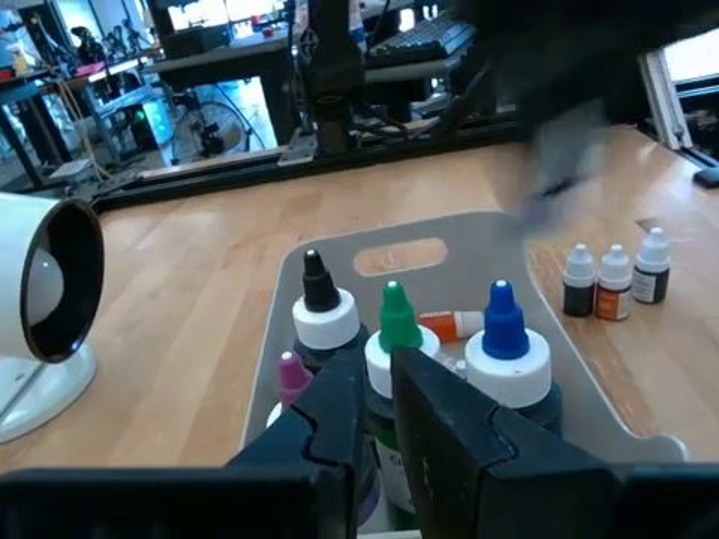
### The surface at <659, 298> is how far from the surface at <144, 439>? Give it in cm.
The surface at <144, 439> and the surface at <659, 298> are 33.8cm apart.

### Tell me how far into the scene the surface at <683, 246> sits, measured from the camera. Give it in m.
The surface at <683, 246> has a depth from the camera of 0.371m.

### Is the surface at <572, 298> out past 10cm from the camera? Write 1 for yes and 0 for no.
1

